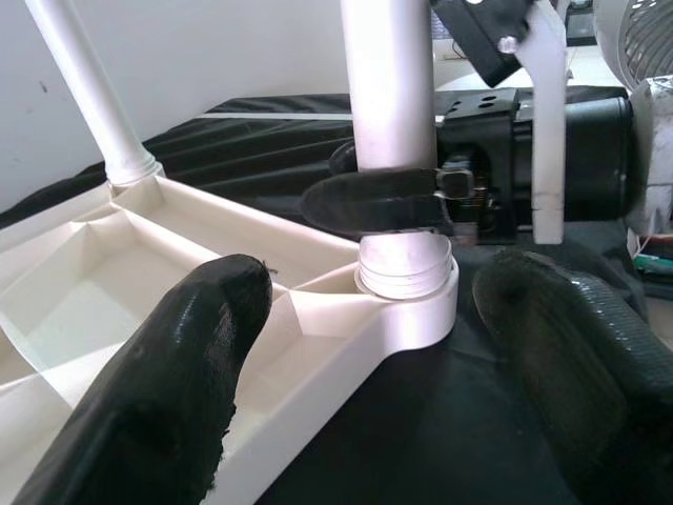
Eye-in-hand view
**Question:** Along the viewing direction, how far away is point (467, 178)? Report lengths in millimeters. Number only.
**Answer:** 158

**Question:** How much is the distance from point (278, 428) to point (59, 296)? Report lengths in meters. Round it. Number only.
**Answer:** 0.23

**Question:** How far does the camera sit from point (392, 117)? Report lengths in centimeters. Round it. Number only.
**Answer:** 18

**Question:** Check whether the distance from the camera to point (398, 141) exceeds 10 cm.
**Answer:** yes

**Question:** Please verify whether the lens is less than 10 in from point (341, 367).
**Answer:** yes

